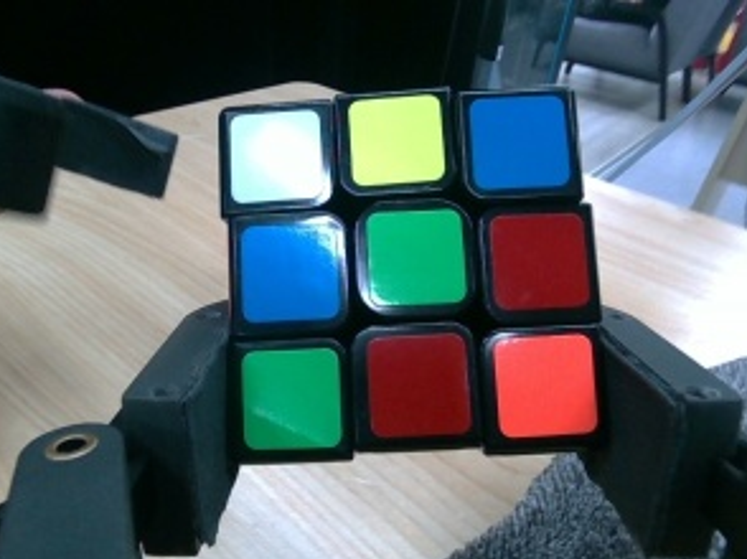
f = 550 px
How wide should I open the fingers to get around the scrambled puzzle cube? Measure in centimetres.
Maybe 5.6 cm.

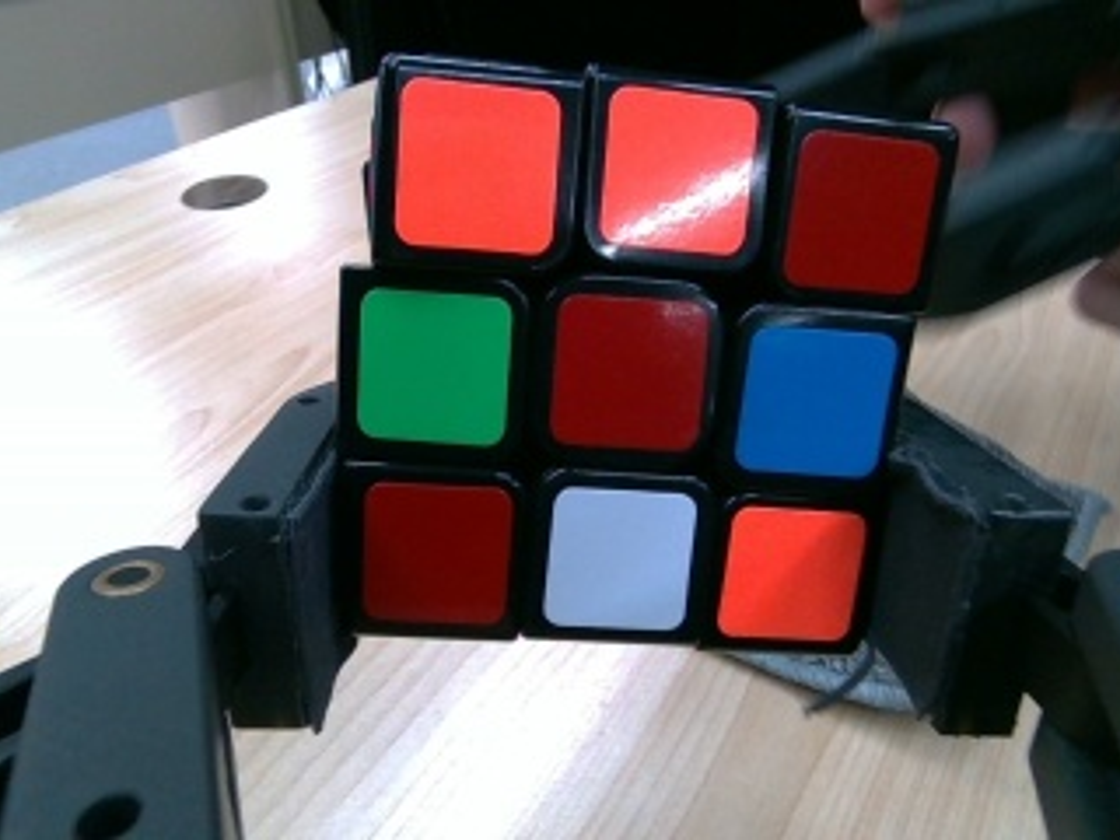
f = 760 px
How wide should I open the fingers to get around the multicoloured plastic puzzle cube? Measure in centimetres.
Maybe 6.0 cm.

